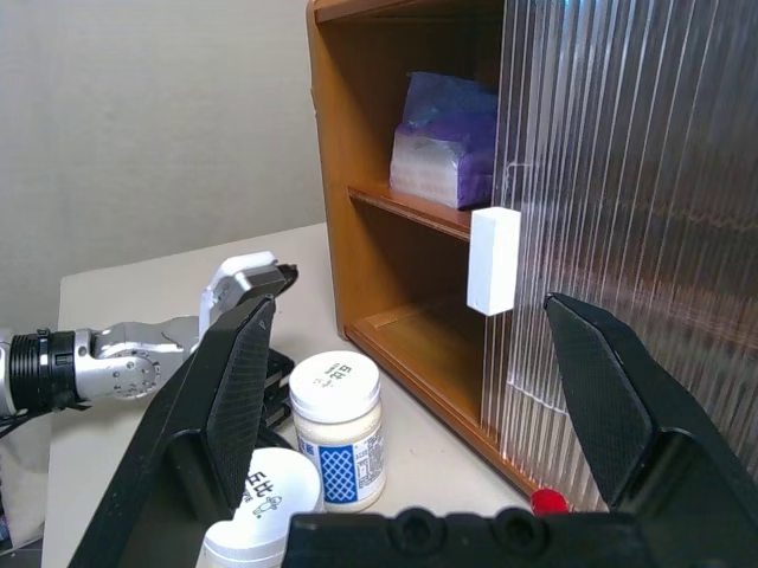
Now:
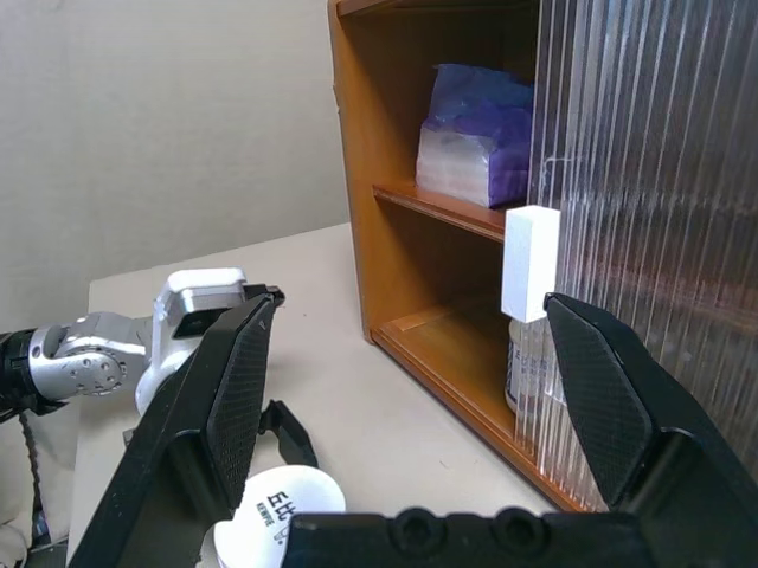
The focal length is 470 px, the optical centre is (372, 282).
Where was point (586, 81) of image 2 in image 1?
[543, 94]
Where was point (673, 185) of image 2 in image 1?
[617, 190]
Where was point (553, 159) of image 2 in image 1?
[515, 164]
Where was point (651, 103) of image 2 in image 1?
[599, 116]
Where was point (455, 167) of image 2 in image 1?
[426, 170]
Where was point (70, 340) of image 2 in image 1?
moved
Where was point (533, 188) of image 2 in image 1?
[497, 191]
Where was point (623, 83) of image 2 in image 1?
[575, 97]
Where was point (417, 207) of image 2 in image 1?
[391, 208]
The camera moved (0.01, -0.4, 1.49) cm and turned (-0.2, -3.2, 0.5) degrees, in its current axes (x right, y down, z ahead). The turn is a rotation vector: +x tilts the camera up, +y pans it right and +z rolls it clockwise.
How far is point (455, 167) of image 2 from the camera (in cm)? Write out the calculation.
In image 1: (426, 170)
Lens distortion: small
With the camera's turn undone = (426, 170) rotated by (0.2, 3.2, -0.5) degrees = (452, 167)
Shift in x = 452 - 455 = -3 px, too small to triangulate
Estimated depth ~ 34.4 cm
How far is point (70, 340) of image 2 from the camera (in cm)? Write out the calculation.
In image 1: it moved, so can't triangulate
Estimated depth ~ 33.2 cm
